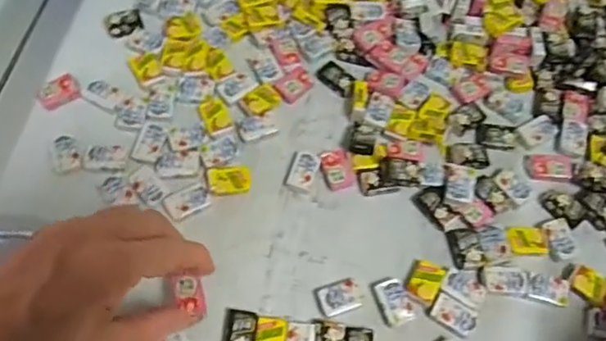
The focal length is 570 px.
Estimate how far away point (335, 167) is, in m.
0.377
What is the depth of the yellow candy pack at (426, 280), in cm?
34.7
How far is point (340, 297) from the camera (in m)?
0.339
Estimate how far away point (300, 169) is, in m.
0.373
